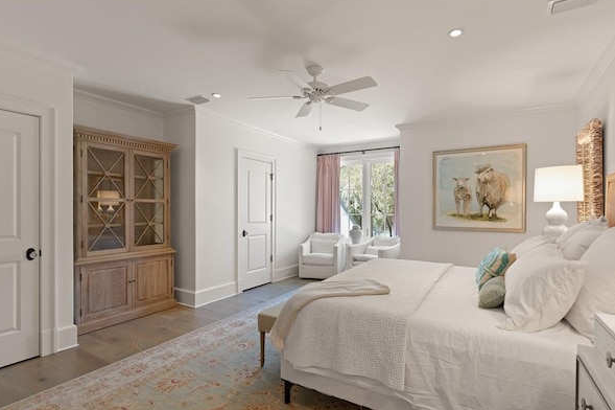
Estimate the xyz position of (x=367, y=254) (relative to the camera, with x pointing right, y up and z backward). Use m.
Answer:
(1.06, -0.88, -5.62)

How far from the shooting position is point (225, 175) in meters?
4.77

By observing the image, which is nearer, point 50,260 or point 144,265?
point 50,260

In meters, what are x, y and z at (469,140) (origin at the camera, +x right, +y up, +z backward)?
(2.34, 0.92, -4.56)

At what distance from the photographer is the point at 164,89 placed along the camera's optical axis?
361 centimetres

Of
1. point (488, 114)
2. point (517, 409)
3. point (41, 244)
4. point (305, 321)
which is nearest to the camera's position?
point (517, 409)

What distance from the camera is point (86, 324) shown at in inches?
134

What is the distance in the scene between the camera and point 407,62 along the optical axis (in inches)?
112

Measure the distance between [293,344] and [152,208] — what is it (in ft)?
10.1

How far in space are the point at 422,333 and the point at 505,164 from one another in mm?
3612

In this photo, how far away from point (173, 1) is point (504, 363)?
2762mm

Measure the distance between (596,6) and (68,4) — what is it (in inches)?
135

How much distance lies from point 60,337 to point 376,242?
181 inches

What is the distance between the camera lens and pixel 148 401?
221cm

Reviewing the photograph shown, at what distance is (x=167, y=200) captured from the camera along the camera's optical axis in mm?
4291

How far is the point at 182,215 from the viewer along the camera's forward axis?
14.6 feet

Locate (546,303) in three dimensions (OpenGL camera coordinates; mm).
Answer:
(1157, -478, -1515)

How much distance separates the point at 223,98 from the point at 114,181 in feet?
5.31

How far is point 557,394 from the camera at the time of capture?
4.46 ft

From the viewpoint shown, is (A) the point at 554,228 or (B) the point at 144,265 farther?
(B) the point at 144,265

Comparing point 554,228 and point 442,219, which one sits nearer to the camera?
point 554,228

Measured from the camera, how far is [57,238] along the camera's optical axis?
2993 millimetres

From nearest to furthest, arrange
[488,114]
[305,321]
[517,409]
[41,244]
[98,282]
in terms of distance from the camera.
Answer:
[517,409] → [305,321] → [41,244] → [98,282] → [488,114]
